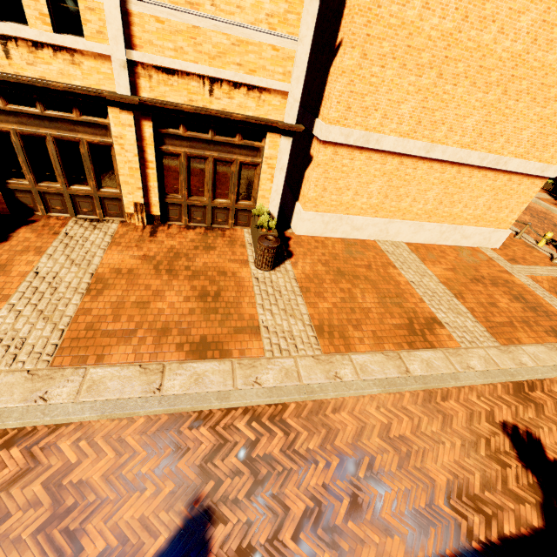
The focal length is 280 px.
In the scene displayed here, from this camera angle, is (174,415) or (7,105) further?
(7,105)

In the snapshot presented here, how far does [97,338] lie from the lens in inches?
209

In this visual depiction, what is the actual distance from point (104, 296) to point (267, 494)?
16.5ft

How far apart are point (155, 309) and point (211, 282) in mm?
1537

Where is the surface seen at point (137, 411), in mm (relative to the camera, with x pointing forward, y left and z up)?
(4414, 2242, -2104)

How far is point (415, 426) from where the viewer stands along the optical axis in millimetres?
5246

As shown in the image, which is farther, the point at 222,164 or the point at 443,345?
the point at 222,164

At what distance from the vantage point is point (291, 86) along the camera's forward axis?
22.7 ft

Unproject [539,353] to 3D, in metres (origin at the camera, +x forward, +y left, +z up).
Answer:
(7.28, -6.81, -1.97)

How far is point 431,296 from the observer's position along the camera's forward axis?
8.40 meters

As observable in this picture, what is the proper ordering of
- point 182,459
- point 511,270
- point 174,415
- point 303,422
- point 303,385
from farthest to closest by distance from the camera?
point 511,270 → point 303,385 → point 303,422 → point 174,415 → point 182,459

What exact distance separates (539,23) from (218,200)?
9.69 metres

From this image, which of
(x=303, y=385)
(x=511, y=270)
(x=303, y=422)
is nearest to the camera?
(x=303, y=422)

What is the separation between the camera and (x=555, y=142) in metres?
9.49

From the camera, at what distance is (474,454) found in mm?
5031

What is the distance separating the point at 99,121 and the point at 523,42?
440 inches

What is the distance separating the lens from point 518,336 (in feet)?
25.3

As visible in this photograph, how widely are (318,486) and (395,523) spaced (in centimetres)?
117

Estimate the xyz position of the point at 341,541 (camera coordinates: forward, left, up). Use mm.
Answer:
(3766, -853, -3560)

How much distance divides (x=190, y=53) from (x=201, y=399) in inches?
288

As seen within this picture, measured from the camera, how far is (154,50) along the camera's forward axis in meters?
6.14

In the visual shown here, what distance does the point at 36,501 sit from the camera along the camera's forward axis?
352 cm

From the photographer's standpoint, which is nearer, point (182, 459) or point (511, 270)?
point (182, 459)
